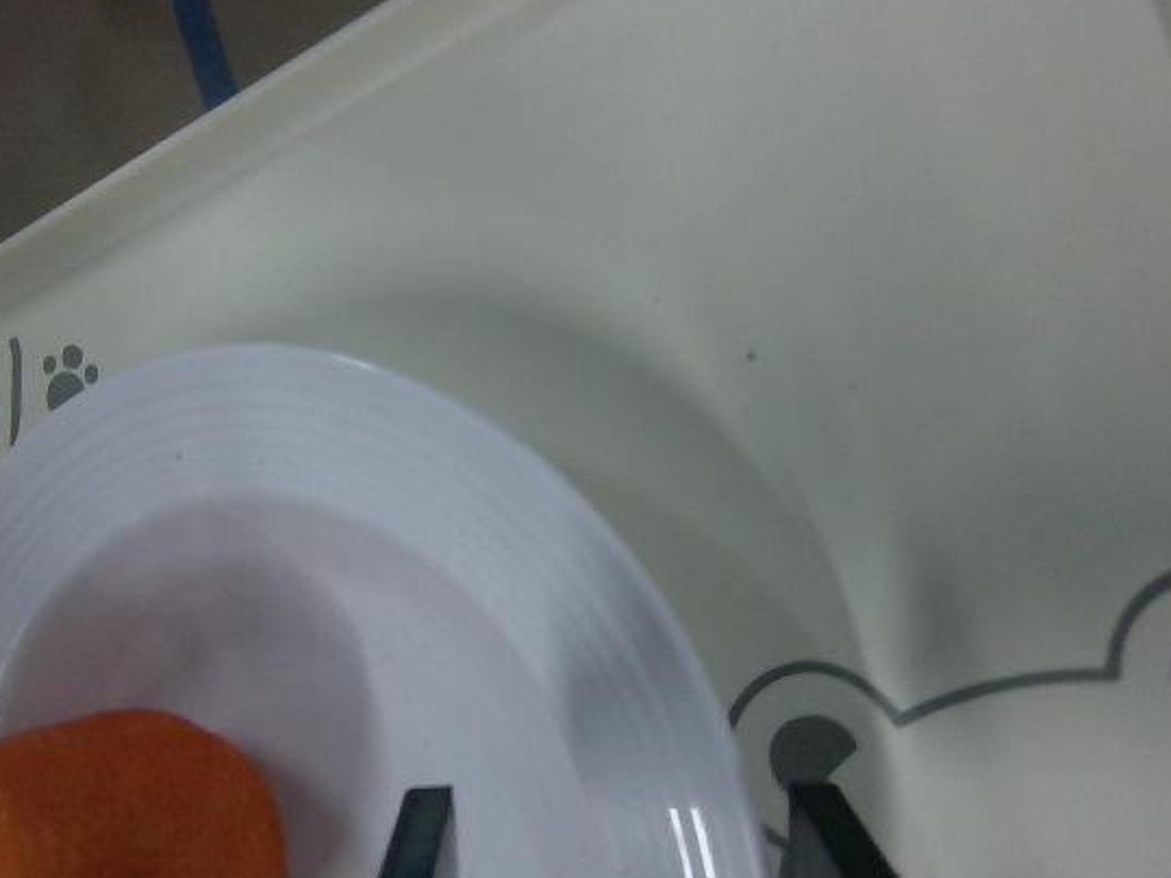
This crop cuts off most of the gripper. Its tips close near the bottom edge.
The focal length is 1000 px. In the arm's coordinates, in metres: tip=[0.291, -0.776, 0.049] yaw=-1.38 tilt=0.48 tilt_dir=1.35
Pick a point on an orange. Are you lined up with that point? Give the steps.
Orange: at (90, 844)
Where the gripper would land: (681, 805)
Error right in the image ≈ -0.098 m
Error up in the image ≈ -0.005 m
Image right, in the arm's axes = (cos(yaw), sin(yaw)) = (cos(-1.38), sin(-1.38)) = (0.190, -0.982)
Image up, in the arm's axes = (-sin(yaw), cos(yaw)) = (0.982, 0.190)
Move = error right × image right + error up × image up = -0.098 × (0.190, -0.982) + (-0.005) × (0.982, 0.190) = (-0.024, 0.095) m
New position = tip + move = (0.291, -0.776) + (-0.024, 0.095) = (0.267, -0.681) m
Length of the move = √((-0.024)² + 0.095²) = 0.098 m
Lined up (within 0.02 m)? 0.098 ≥ 0.02, so no
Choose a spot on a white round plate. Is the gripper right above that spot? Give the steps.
White round plate: at (268, 542)
Where the gripper would land: (681, 805)
Error right in the image ≈ -0.090 m
Error up in the image ≈ 0.052 m
Image right, in the arm's axes = (cos(yaw), sin(yaw)) = (cos(-1.38), sin(-1.38)) = (0.190, -0.982)
Image up, in the arm's axes = (-sin(yaw), cos(yaw)) = (0.982, 0.190)
Move = error right × image right + error up × image up = -0.090 × (0.190, -0.982) + 0.052 × (0.982, 0.190) = (0.034, 0.098) m
New position = tip + move = (0.291, -0.776) + (0.034, 0.098) = (0.325, -0.678) m
Length of the move = √(0.034² + 0.098²) = 0.104 m
Lined up (within 0.02 m)? 0.104 ≥ 0.02, so no
